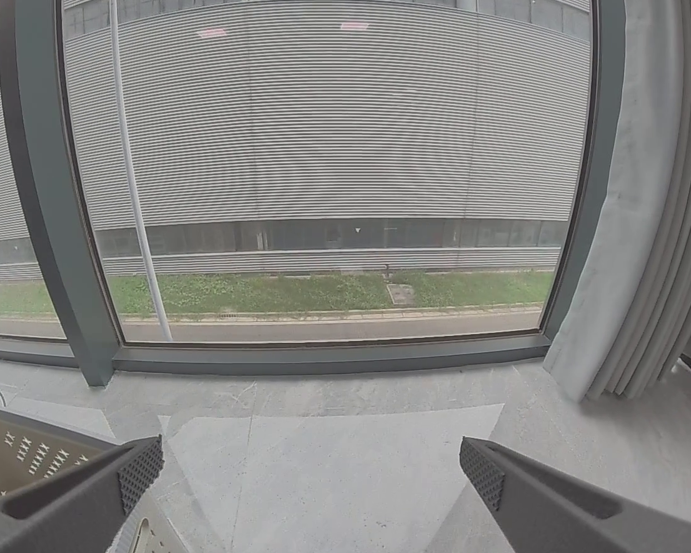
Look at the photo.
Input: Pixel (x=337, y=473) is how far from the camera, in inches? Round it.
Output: 25
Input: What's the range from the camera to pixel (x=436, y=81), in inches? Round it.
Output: 28
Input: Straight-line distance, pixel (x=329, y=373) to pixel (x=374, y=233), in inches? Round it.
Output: 17
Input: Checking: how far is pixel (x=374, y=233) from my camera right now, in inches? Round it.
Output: 34
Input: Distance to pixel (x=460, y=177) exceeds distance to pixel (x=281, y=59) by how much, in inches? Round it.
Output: 7
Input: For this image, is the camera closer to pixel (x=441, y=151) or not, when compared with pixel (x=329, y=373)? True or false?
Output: true
